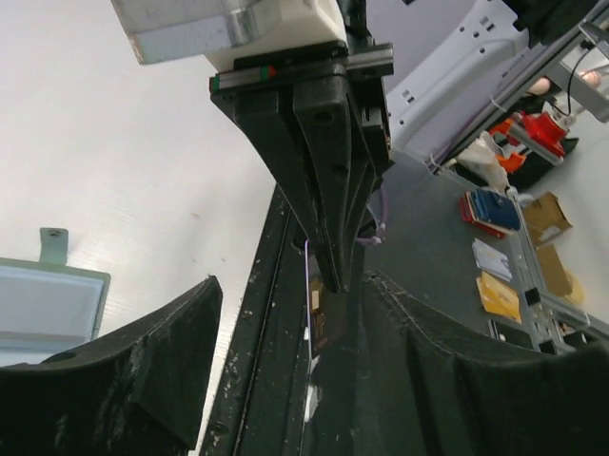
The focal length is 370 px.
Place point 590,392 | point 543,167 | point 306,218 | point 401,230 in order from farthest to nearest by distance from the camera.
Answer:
point 543,167, point 401,230, point 306,218, point 590,392

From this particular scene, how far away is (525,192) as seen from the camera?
9.014 feet

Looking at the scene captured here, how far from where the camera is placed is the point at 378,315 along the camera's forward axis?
11.2cm

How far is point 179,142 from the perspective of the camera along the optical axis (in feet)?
1.681

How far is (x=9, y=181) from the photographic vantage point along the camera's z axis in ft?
1.225

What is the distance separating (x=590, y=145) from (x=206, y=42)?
3045 mm

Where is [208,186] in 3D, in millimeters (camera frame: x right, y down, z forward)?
(-131, -61, 496)

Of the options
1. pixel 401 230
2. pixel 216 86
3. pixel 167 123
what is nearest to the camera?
pixel 216 86

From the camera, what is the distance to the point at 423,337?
79 mm

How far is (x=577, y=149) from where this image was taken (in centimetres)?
250.0

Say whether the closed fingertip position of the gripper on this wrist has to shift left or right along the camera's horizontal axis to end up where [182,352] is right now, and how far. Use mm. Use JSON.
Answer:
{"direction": "left", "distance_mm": 27}

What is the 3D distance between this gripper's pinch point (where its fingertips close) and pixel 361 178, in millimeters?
89

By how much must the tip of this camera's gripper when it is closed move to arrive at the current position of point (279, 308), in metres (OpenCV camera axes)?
(-0.027, 0.072, 0.299)

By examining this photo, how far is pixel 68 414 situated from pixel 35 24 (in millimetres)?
640

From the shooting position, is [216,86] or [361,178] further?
[361,178]

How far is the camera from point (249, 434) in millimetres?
356

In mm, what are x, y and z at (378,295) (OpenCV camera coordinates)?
(21, 19, 112)

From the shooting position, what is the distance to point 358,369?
0.453 meters

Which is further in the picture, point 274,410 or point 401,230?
point 401,230

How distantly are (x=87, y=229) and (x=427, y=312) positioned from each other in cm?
39.0

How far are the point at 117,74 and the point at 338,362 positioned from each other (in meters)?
0.496

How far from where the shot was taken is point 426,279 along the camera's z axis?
0.609 metres

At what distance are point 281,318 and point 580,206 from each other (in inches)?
102.63

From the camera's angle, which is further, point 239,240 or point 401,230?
point 401,230

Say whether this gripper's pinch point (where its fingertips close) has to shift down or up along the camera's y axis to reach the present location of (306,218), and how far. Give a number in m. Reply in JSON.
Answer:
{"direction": "up", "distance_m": 0.026}

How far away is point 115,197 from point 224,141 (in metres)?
0.191

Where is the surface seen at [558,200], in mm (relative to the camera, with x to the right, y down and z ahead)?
(1684, -213, 2473)
